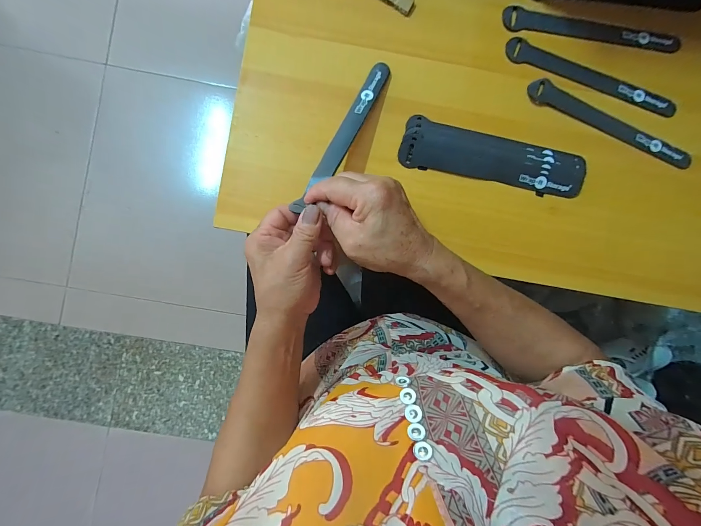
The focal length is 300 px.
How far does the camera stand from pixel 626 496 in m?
0.159

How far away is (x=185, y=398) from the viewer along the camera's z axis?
81.9cm

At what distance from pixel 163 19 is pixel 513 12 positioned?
0.900 metres

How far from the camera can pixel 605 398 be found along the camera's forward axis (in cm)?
23.4

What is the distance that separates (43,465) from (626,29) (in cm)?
180.1

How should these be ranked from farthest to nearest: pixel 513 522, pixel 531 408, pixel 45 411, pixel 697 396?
pixel 45 411, pixel 697 396, pixel 531 408, pixel 513 522

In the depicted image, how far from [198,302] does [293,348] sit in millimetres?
669

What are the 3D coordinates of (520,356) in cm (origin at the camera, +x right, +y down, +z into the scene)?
(15.8, 8.7, 27.9)

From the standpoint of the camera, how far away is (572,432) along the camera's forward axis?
190 millimetres

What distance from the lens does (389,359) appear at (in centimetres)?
31.3

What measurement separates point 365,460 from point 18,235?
4.699ft

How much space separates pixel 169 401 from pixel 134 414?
3.98 inches

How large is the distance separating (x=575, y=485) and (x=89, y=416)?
110.0cm

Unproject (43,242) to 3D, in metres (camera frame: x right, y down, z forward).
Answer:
(-1.085, -0.072, 1.064)

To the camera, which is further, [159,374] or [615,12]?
[159,374]

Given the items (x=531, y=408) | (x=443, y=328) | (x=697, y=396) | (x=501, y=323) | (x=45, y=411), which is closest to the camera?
(x=531, y=408)

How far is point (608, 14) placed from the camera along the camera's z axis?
0.325m

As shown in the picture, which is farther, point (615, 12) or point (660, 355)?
point (660, 355)

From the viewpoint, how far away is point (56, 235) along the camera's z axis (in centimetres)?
107.9

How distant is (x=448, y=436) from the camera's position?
7.88 inches

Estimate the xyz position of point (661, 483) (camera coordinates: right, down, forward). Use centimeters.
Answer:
(16.5, 11.7, 16.0)

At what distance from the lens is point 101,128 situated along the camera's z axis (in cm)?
78.3

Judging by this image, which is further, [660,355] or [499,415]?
[660,355]
